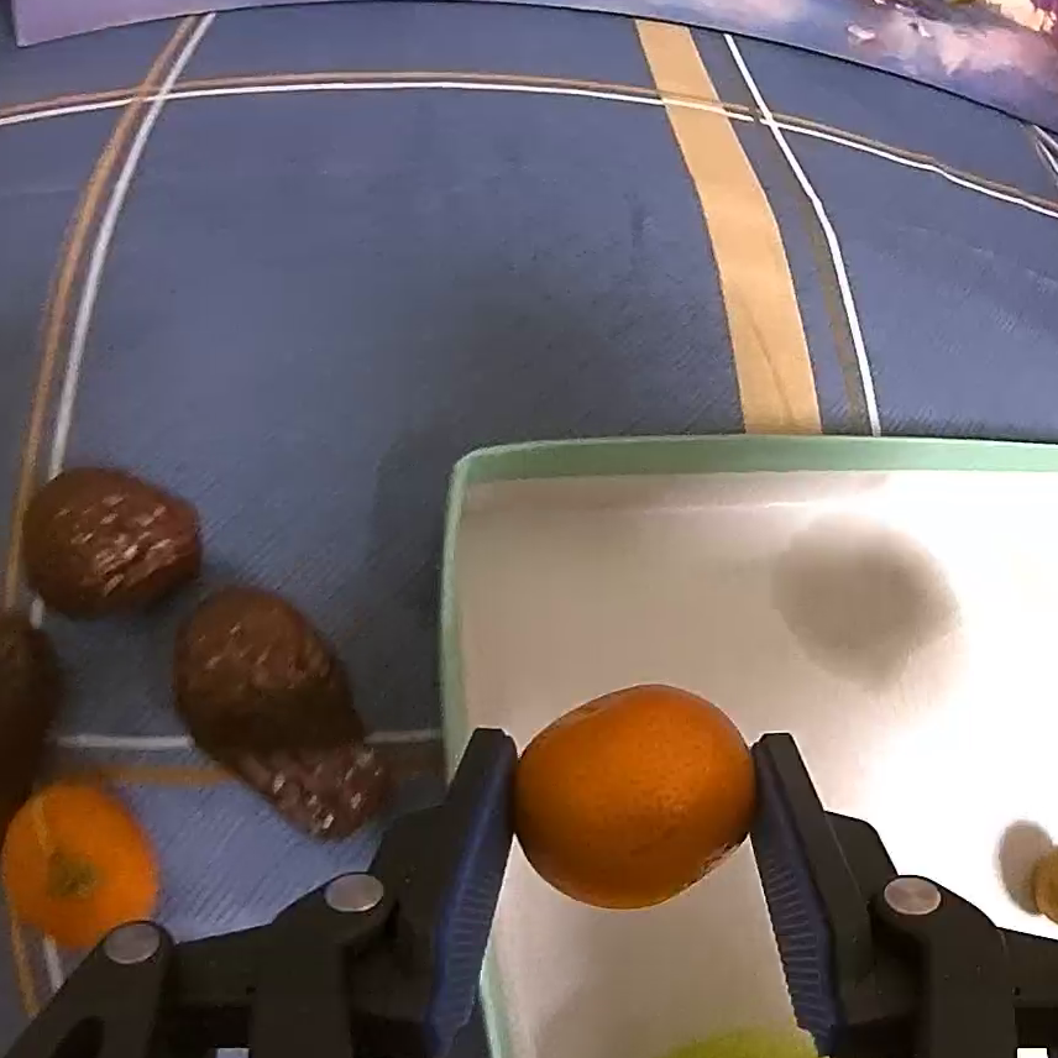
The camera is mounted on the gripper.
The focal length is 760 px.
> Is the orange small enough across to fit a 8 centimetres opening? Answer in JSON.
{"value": true}
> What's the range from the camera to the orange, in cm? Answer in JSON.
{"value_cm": 10.0}
